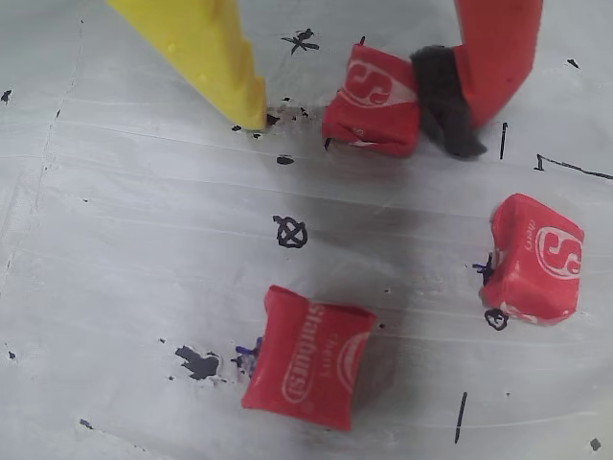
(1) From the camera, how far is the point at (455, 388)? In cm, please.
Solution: about 9.6 cm
